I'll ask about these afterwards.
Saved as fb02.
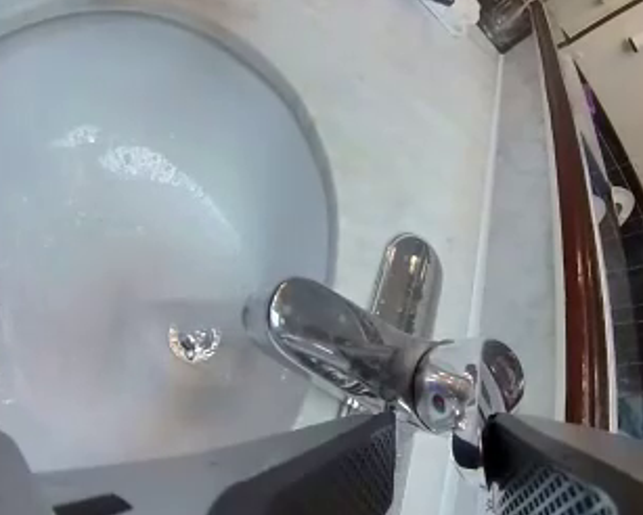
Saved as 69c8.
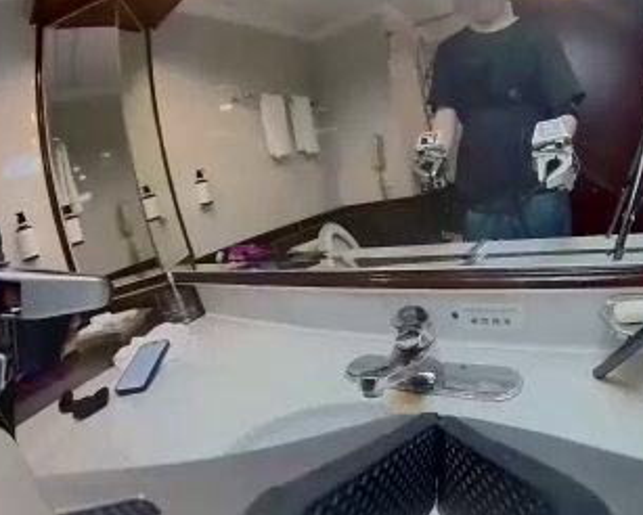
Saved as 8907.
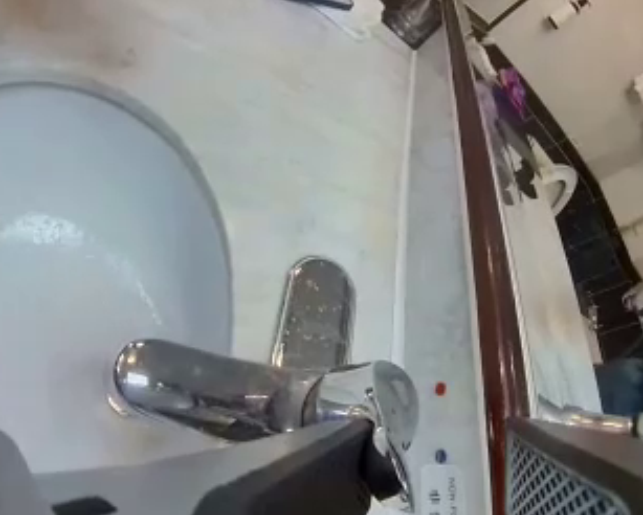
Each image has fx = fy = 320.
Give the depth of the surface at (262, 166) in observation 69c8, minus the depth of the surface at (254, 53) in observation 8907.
1.432 metres
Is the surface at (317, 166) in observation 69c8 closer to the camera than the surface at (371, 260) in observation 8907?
no
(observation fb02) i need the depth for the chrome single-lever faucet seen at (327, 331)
0.127 metres
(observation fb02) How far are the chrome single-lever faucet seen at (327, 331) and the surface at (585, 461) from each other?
0.097 metres
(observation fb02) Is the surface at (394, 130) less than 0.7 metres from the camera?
yes
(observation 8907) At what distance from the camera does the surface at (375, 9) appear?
0.510 metres
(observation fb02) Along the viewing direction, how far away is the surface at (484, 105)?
0.440 metres
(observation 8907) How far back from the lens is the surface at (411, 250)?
0.341 metres
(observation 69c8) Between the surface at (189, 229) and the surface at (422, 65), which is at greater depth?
the surface at (422, 65)
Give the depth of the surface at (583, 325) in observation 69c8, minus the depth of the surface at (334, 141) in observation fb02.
0.043 metres
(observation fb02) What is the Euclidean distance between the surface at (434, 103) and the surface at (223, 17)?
0.265 metres
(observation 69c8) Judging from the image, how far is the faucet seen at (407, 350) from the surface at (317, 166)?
1.840 metres
